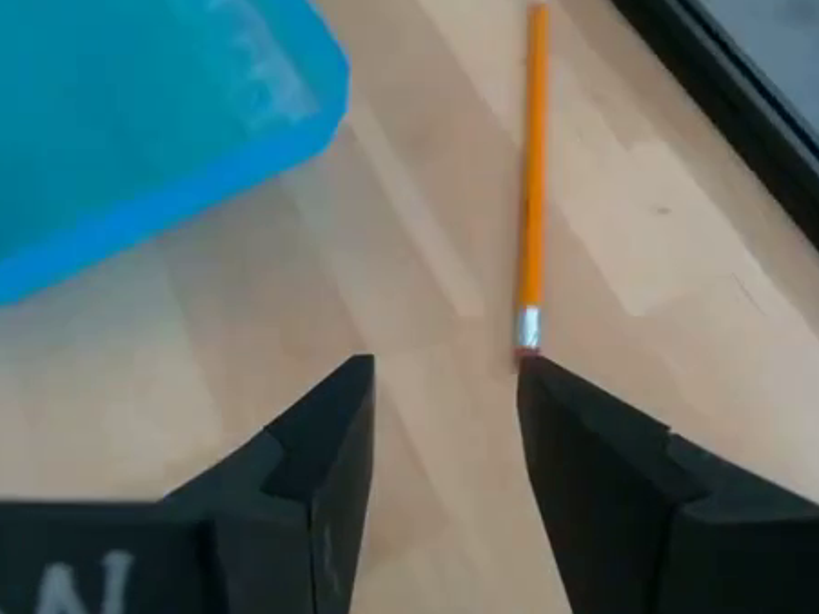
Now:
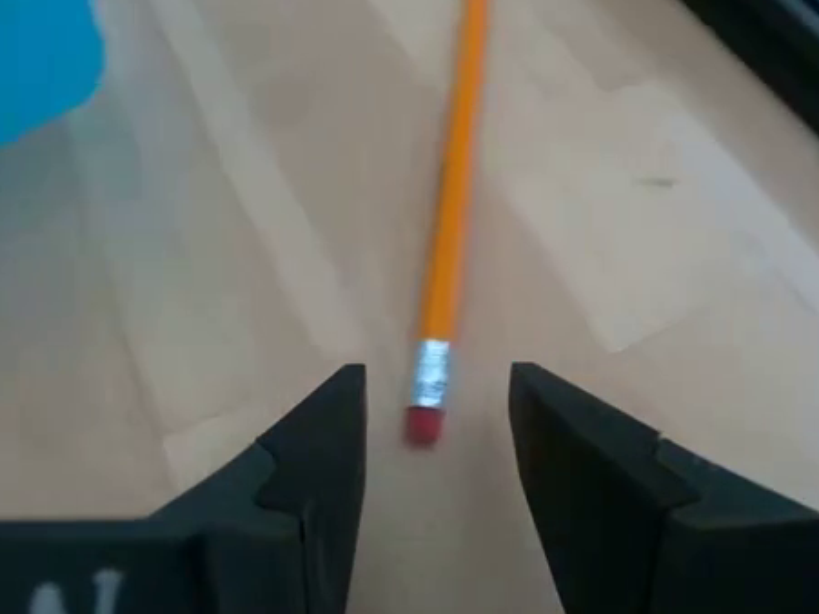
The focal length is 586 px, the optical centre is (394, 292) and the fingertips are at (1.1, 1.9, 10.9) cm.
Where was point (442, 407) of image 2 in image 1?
[537, 349]
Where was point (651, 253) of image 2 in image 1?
[657, 258]
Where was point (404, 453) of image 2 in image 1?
[515, 377]
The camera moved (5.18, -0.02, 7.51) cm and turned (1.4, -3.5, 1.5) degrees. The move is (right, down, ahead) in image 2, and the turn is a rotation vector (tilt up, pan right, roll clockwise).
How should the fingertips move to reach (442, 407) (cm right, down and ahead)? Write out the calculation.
Match in image 1: (537, 349)
Lens distortion: small
With the camera's turn undone = (537, 349) rotated by (-1.4, 3.5, -1.5) degrees = (578, 360)
Disparity in x = 578 − 442 = 136 px
Pixels from centre = 578 − 394 = 184 px
Depth = (focal length × move right − pixels from centre × move ahead) ÷ disparity = (586 × 5.18 − 184 × 7.51) ÷ 136 = (3035.48 − 1381.84) ÷ 136 = 1653.64 ÷ 136 = 12.2 cm
Right of the camera = (x − centre x) × depth ÷ focal length = (442 − 394) × 12.2 ÷ 586 = 1.0 cm
Down from the camera = (y − centre y) × depth ÷ focal length = (407 − 292) × 12.2 ÷ 586 = 2.4 cm
Offset = (right, down, depth) − fingertips = (1.0, 2.4, 12.2) − (1.1, 1.9, 10.9) = (-0.1, 0.5, 1.3) cm
Between the fingers? maybe
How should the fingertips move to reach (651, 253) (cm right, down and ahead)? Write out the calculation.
Match in image 1: (657, 258)
Lens distortion: small
With the camera's turn undone = (657, 258) rotated by (-1.4, 3.5, -1.5) degrees = (700, 264)
Disparity in x = 700 − 651 = 49 px
Pixels from centre = 700 − 394 = 306 px
Depth = (focal length × move right − pixels from centre × move ahead) ÷ disparity = (586 × 5.18 − 306 × 7.51) ÷ 49 = (3035.48 − 2298.06) ÷ 49 = 737.42 ÷ 49 = 15.0 cm
Right of the camera = (x − centre x) × depth ÷ focal length = (651 − 394) × 15.0 ÷ 586 = 6.6 cm
Down from the camera = (y − centre y) × depth ÷ focal length = (253 − 292) × 15.0 ÷ 586 = -1.0 cm
Offset = (right, down, depth) − fingertips = (6.6, -1.0, 15.0) − (1.1, 1.9, 10.9) = (5.5, -2.9, 4.1) cm
Between the fingers? no
